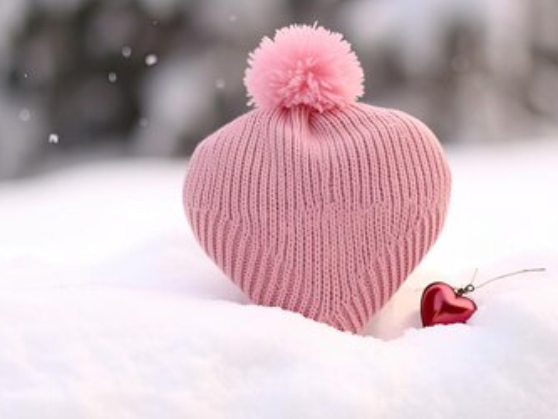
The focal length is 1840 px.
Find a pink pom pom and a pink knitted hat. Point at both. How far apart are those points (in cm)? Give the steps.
Pink pom pom: pixel (304, 71), depth ~ 165.6 cm
Pink knitted hat: pixel (317, 186), depth ~ 161.5 cm
Gap in the image plane ~ 10.5 cm
Depth gap = 165.6 - 161.5 = 4.1 cm
Total distance = sqrt(gap in the image plane**2 + depth gap**2) = sqrt(10.5**2 + 4.1**2) = 11.3 cm
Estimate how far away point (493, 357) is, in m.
1.47
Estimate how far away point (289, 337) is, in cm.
149.5
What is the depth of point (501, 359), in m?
1.47
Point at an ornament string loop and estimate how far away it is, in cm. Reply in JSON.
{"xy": [491, 280], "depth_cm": 171.8}
